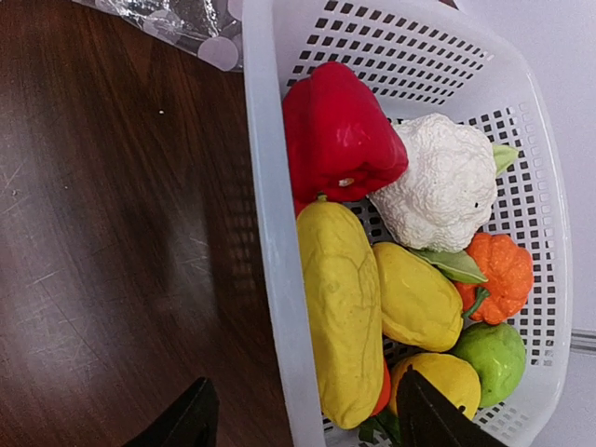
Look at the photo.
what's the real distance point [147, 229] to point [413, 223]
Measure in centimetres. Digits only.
17.6
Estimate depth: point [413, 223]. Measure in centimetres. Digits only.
20.6
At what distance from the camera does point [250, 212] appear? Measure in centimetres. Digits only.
21.4
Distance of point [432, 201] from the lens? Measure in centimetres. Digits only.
19.2
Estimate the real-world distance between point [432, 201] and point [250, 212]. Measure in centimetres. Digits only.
12.1
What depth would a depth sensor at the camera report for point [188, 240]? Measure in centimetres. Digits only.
19.6
